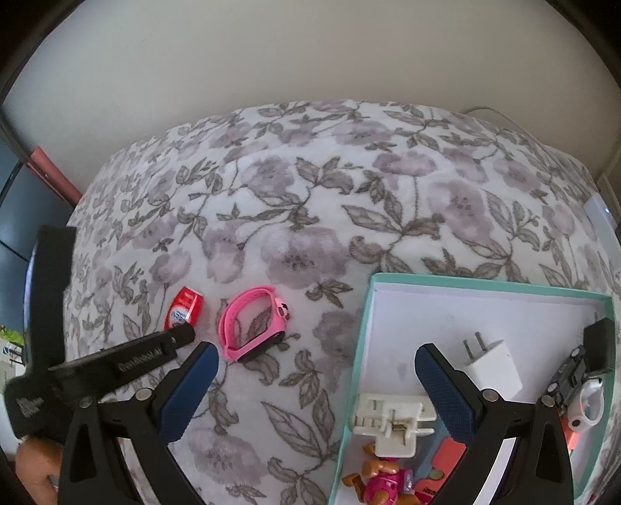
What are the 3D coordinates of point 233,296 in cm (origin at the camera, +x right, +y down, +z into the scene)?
(-7.4, 2.1, 21.0)

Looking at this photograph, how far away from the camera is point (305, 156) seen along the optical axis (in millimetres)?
262

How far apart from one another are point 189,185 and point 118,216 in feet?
0.613

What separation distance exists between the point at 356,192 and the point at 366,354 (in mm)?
153

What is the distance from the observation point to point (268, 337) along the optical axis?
172 millimetres

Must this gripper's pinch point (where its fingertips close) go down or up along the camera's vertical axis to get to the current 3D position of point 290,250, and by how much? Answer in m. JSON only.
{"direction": "up", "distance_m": 0.057}

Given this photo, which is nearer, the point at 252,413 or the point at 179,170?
the point at 252,413

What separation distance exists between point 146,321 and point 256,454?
18.5 centimetres

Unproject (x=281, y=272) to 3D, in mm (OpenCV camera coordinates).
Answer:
(-29, -1, 210)

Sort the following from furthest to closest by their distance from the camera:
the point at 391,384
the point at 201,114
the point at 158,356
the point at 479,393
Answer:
the point at 201,114, the point at 391,384, the point at 158,356, the point at 479,393

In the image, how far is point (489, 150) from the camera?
222 mm

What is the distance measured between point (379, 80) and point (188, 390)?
444 mm

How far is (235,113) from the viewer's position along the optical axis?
35.7 cm

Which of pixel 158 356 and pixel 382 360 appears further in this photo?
pixel 382 360

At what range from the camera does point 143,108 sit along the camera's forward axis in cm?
38.1

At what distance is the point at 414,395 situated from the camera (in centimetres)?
14.8

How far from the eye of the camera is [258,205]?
0.243 metres

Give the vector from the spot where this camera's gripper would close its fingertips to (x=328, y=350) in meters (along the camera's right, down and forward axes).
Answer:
(0.009, 0.023, 0.048)

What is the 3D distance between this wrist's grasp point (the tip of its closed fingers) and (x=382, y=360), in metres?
0.066

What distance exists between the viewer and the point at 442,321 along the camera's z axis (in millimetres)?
164

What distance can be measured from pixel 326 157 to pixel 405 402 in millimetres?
254

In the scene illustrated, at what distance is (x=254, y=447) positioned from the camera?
154 mm

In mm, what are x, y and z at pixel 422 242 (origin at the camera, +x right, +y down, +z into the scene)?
(93, -27, 191)

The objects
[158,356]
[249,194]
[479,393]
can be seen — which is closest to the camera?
[479,393]

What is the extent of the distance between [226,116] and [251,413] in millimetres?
470

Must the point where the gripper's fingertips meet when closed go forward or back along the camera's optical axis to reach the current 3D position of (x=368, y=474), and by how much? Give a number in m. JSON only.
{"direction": "back", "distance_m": 0.024}

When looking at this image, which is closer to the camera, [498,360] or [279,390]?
[498,360]
